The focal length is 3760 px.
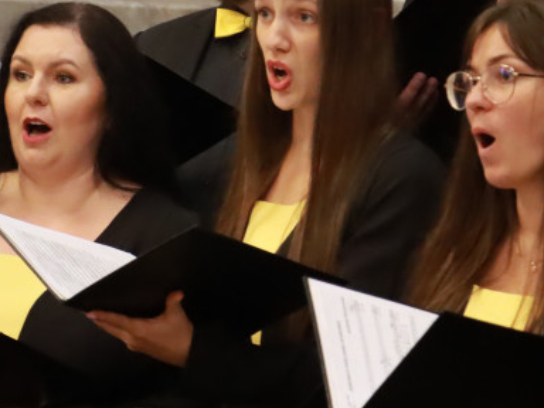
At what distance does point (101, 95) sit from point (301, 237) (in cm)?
91

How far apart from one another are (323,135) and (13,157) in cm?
104

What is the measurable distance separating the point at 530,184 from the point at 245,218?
33.4 inches

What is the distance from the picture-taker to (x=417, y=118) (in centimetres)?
643

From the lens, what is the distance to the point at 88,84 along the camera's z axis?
21.9 feet

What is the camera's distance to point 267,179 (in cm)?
630

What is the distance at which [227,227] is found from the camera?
20.7 feet

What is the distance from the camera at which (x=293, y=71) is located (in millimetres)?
6161

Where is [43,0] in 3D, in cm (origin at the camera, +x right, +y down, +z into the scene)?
(-58, -51, 951)

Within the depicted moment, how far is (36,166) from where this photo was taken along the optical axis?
6615mm

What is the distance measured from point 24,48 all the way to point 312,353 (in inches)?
47.4

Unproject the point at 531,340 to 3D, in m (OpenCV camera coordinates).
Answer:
(0.29, 0.15, 4.27)

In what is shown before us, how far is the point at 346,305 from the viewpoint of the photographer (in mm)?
4469

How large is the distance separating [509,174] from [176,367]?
97cm

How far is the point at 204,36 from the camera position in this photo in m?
7.78

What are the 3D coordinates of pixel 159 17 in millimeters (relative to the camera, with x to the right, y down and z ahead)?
(-289, -479, 9660)

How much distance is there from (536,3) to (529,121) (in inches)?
7.9

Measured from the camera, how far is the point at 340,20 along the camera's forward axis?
20.1 ft
